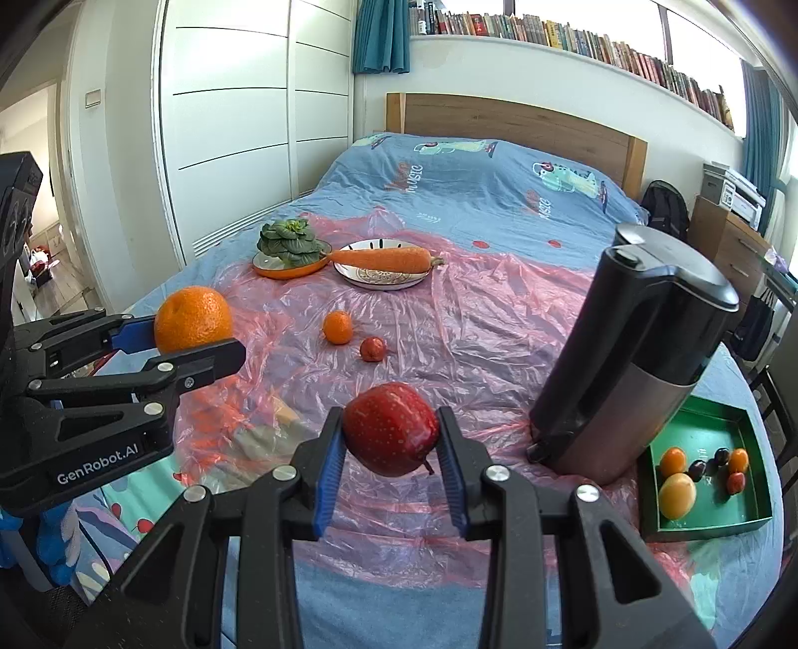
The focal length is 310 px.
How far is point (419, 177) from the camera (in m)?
1.105
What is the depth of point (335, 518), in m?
0.230
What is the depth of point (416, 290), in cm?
51.9
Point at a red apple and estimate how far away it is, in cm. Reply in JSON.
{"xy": [390, 428], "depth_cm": 9.9}
